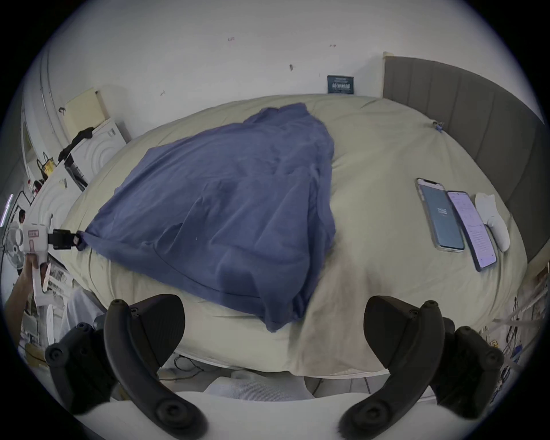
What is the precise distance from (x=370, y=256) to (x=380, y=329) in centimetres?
10.8

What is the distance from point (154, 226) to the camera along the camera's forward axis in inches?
9.90

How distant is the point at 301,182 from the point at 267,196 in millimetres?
60

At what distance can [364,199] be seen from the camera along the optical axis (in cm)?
21.4

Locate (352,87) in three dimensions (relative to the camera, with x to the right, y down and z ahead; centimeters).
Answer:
(50.6, -87.1, 75.5)

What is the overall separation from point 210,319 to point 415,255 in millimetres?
261

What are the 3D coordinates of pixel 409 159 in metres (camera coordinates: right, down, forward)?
(0.282, -0.128, 0.251)

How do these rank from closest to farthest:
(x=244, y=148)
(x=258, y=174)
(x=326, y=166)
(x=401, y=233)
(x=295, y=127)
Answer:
1. (x=401, y=233)
2. (x=326, y=166)
3. (x=258, y=174)
4. (x=244, y=148)
5. (x=295, y=127)

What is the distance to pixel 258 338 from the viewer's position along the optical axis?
0.14 metres

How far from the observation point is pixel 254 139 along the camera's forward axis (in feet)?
1.15

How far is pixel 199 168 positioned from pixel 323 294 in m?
0.31

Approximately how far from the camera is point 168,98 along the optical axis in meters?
0.86

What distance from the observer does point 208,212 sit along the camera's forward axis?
25.3 centimetres

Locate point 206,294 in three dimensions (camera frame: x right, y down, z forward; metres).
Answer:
(-0.085, 0.092, 0.176)

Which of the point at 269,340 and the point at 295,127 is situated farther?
the point at 295,127

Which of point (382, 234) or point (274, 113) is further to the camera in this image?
point (274, 113)

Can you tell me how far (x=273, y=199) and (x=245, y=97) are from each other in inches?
41.13

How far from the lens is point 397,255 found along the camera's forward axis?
15.8cm

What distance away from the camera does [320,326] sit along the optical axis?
132 millimetres

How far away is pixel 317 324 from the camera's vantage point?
0.13 m

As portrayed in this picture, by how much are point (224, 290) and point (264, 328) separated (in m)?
0.07

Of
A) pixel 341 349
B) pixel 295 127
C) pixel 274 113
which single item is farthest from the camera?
pixel 274 113

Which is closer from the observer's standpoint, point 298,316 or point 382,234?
point 298,316
